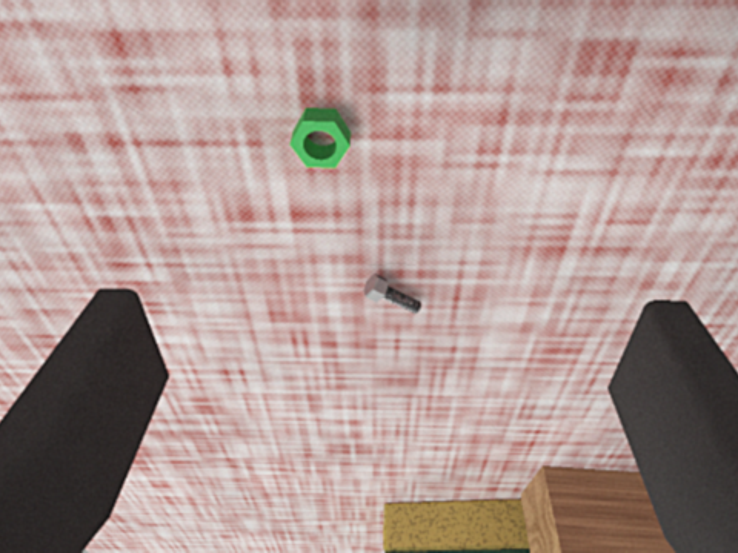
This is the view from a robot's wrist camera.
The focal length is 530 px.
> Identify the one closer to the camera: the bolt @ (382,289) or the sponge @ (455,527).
Measured from the camera, the closer of the bolt @ (382,289) and the sponge @ (455,527) is the bolt.
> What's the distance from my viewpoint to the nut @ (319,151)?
The distance between the lens and the nut @ (319,151) is 16.9 centimeters.
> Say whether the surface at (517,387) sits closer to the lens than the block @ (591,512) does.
Yep
